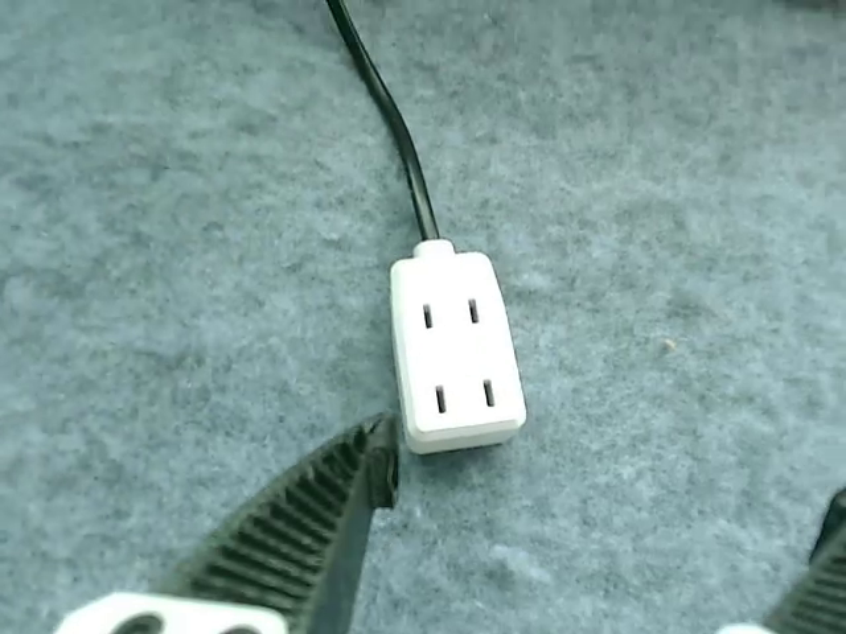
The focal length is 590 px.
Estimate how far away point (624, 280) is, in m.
0.182
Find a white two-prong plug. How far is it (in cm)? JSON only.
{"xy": [463, 402], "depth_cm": 14.5}
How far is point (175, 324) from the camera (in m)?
0.169
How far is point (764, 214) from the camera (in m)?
0.194
